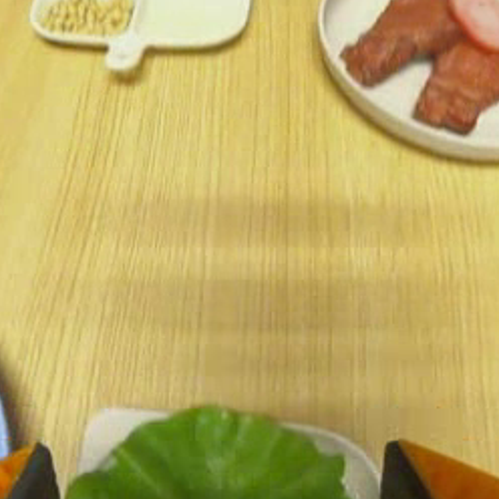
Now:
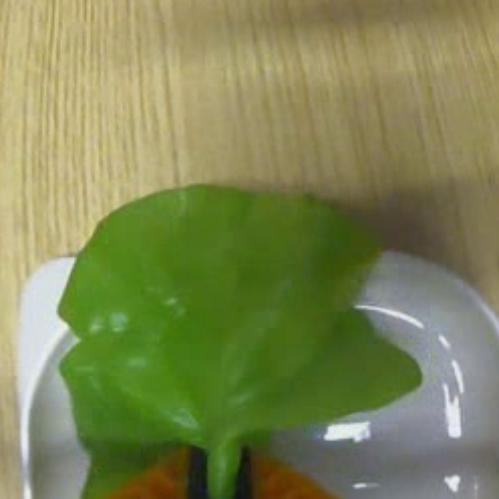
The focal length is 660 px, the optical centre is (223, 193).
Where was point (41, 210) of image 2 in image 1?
[105, 371]
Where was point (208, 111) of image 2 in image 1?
[222, 337]
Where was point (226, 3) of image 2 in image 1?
[247, 260]
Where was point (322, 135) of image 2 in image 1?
[289, 355]
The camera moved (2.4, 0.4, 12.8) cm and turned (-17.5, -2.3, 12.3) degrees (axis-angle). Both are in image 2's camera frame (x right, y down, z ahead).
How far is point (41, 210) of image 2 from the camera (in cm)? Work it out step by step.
In image 1: (105, 371)
Lens distortion: too large to triangulate
Estimated depth ~ 21.3 cm
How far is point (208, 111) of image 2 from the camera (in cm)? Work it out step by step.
In image 1: (222, 337)
Lens distortion: too large to triangulate
Estimated depth ~ 21.6 cm
